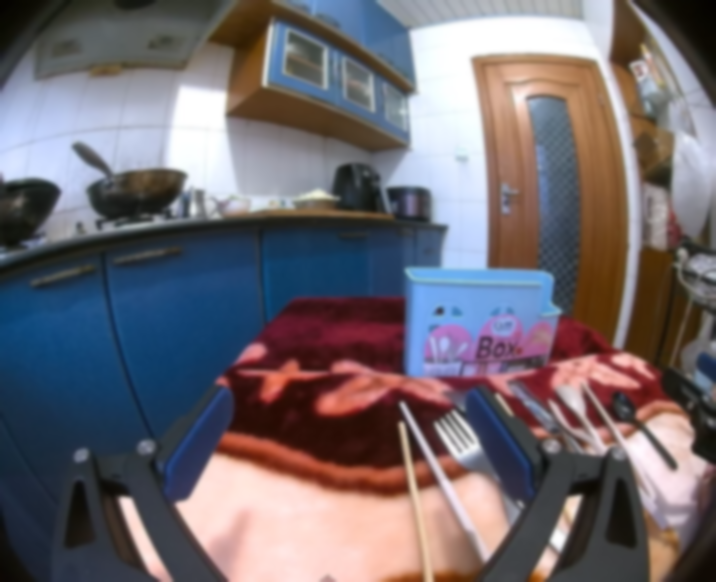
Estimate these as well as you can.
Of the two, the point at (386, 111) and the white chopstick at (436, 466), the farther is the point at (386, 111).
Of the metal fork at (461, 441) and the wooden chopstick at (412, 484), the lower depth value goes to the wooden chopstick.
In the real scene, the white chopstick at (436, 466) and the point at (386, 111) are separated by 1.660 meters, point to point.
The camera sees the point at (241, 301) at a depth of 0.631 meters.
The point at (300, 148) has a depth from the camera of 1.261 meters.
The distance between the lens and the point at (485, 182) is 1.338 meters.
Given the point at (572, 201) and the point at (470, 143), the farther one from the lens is the point at (470, 143).
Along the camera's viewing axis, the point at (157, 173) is 0.496 meters out.
